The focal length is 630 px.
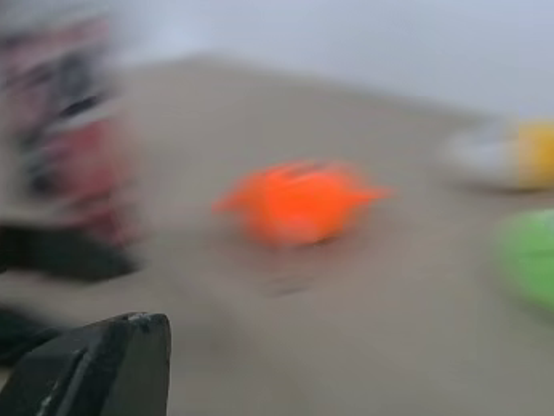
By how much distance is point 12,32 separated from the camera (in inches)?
13.64

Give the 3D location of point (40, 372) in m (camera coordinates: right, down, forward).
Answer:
(-0.027, 0.018, 0.071)

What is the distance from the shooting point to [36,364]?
0.072 metres

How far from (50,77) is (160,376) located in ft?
0.961

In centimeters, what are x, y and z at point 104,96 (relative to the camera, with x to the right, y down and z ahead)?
(-9.3, -6.0, 35.8)

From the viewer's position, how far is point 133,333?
82 mm

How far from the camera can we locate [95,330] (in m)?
0.080

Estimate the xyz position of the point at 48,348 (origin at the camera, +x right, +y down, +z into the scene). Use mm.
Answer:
(-27, 17, 76)

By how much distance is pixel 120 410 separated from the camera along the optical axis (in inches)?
2.89

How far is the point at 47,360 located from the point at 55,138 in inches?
12.36

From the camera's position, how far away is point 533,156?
0.487 metres

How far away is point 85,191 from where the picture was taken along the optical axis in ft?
1.230

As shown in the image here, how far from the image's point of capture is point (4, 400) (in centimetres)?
6.7

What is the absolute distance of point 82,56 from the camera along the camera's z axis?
1.147 ft
